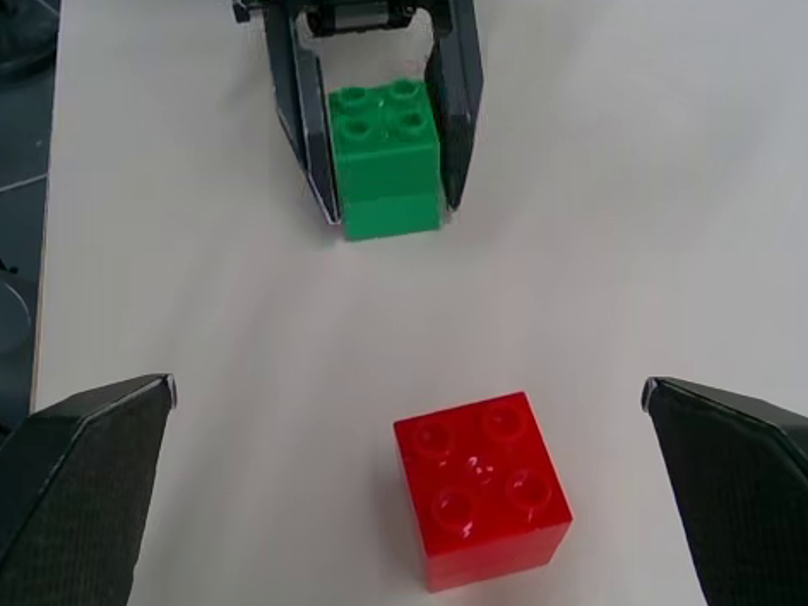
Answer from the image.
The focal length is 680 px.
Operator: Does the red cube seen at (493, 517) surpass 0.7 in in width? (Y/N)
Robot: Y
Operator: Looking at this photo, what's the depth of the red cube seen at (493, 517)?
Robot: The distance from the camera to the red cube seen at (493, 517) is 12.9 cm.
